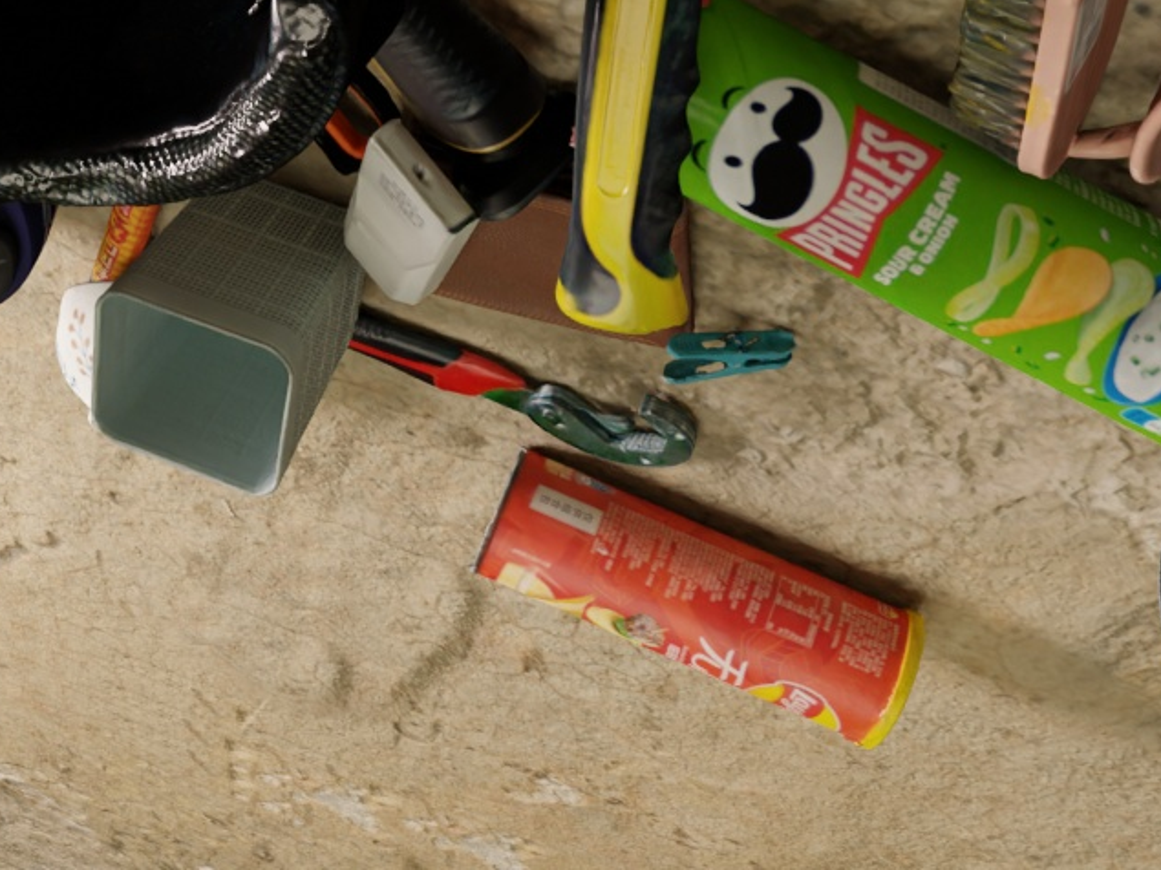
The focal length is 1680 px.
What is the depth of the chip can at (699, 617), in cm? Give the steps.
Edges: (497, 510), (910, 689)
Real span across the view ≈ 22.3 cm
Span in the image = √((910 − 497)² + (689 − 510)²) = 450 px
Depth = focal length × real span ÷ span in the image = 1680 × 22.3 ÷ 450 = 83.3 cm
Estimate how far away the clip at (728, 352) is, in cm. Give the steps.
Edges: (667, 353), (796, 347)
Real span across the view ≈ 5.4 cm
Span in the image = √((796 − 667)² + (353 − 347)²) = 129 px
Depth = focal length × real span ÷ span in the image = 1680 × 5.4 ÷ 129 = 70.3 cm
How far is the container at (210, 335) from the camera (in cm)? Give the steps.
Edges: (280, 184), (172, 463)
Real span across the view ≈ 13.2 cm
Span in the image = √((280 − 172)² + (463 − 184)²) = 299 px
Depth = focal length × real span ÷ span in the image = 1680 × 13.2 ÷ 299 = 74.2 cm
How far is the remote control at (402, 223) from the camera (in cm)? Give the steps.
Edges: (363, 154), (452, 265)
Real span across the view ≈ 5.6 cm
Span in the image = √((452 − 363)² + (265 − 154)²) = 142 px
Depth = focal length × real span ÷ span in the image = 1680 × 5.6 ÷ 142 = 66.3 cm
